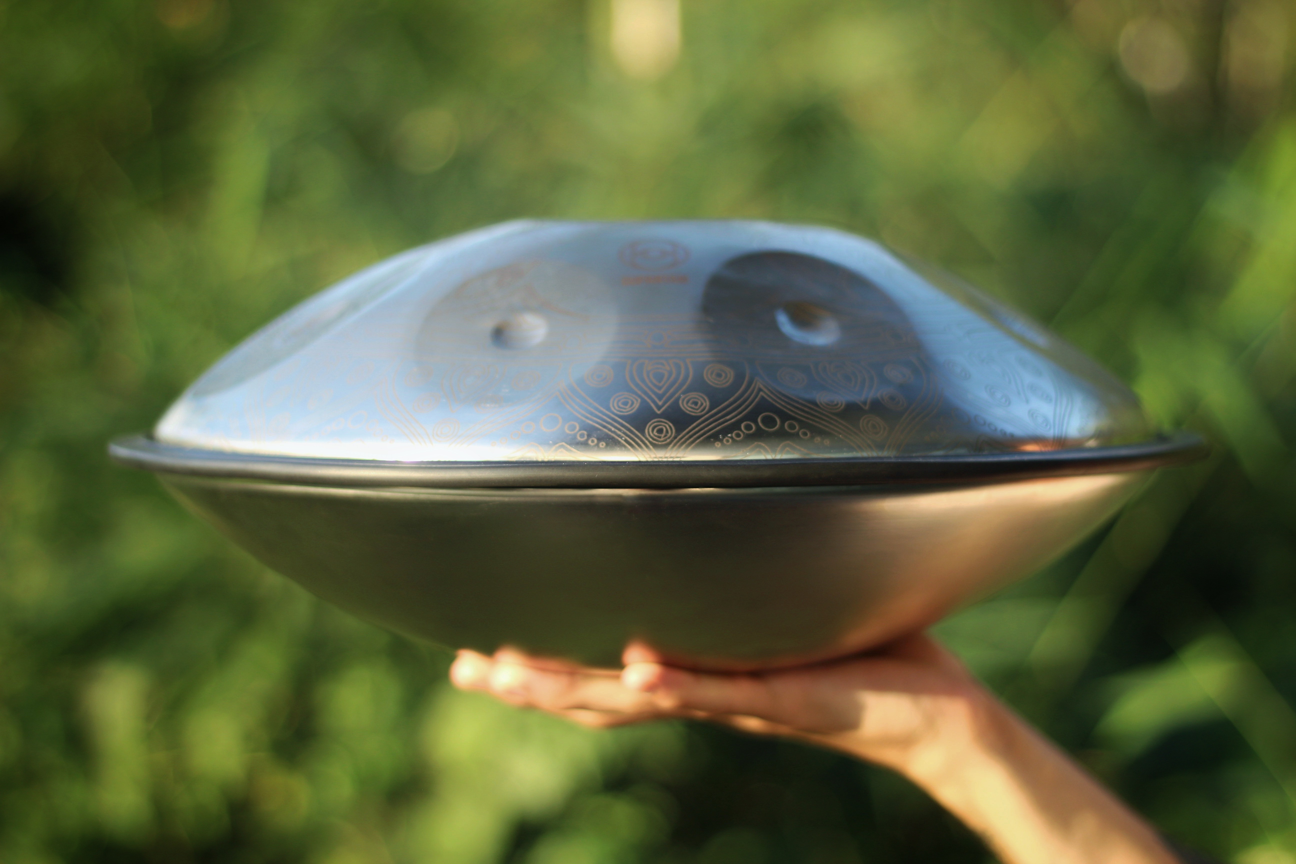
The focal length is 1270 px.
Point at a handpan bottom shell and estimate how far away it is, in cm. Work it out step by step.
Location: (660, 556)
Edge pixels: (193, 509), (1142, 478)
Span in the image = √((1142 - 193)² + (509 - 478)²) = 950 px
Actual span ≈ 40.5 cm
Depth = focal length × actual span / span in the image = 1270 × 40.5 / 950 = 54.1 cm
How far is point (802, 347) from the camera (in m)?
0.545
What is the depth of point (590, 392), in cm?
52.1
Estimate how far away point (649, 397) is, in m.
0.515
